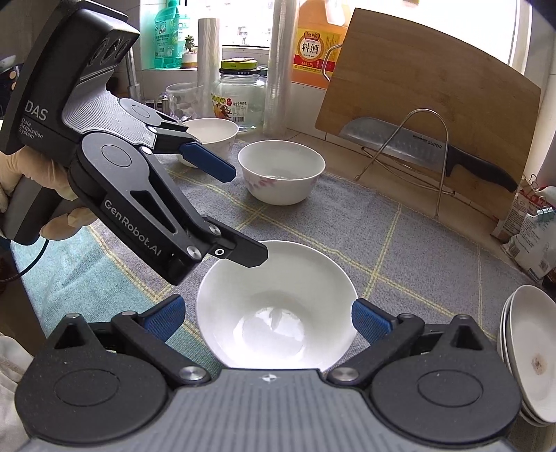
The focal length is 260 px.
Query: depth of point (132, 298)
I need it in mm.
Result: 212 millimeters.
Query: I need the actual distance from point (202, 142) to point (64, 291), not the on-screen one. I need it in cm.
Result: 31.7 centimeters.
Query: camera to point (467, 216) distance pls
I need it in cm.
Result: 35.7 centimeters.
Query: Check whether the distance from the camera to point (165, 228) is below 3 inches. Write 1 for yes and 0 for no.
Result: 0
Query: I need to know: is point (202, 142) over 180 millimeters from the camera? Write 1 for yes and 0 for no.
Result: 1
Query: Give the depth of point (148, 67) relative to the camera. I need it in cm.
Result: 65.1 centimeters.
